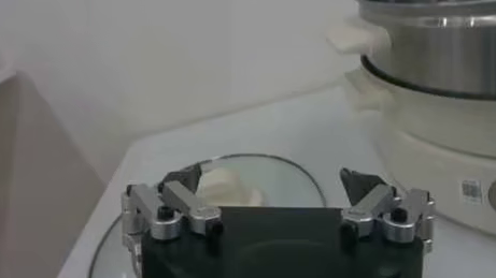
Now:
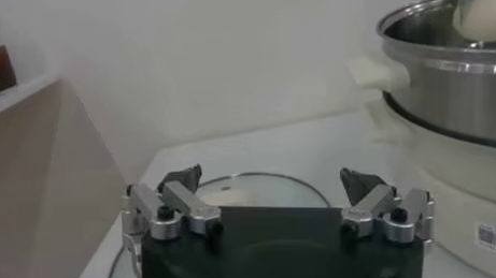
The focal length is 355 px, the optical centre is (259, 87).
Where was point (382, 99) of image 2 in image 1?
[361, 66]
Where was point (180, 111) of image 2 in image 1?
[151, 98]
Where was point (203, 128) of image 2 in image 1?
[177, 115]
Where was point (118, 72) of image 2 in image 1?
[82, 62]
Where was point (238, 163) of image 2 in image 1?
[219, 147]
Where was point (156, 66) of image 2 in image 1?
[122, 53]
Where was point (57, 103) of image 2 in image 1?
[16, 99]
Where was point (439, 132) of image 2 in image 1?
[421, 91]
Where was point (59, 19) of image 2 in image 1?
[11, 8]
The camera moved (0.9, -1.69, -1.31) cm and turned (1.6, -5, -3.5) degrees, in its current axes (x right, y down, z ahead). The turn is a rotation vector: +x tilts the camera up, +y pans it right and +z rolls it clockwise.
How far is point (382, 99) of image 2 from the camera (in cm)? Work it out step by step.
Same point in image 1: (361, 66)
Lens distortion: small
Without the rotation = (361, 66) rotated by (-1.6, 5, 3.5) degrees = (396, 83)
Shift in y = 83 - 99 = -16 px
Pixels from centre = 83 - 87 = -4 px
Depth = (focal length · move down - pixels from centre · move ahead) / shift = (355 · (-1.69) - (-4) · (-1.31)) / (-16) = (-599.95 - 5.24) / (-16) = -605.19 / (-16) = 37.8 cm
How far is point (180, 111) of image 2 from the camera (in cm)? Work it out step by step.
Same point in image 1: (151, 98)
Lens distortion: small
Without the rotation = (151, 98) rotated by (-1.6, 5, 3.5) degrees = (183, 102)
Shift in y = 102 - 111 = -9 px, too small to triangulate
Depth by eye ≈ 72.7 cm
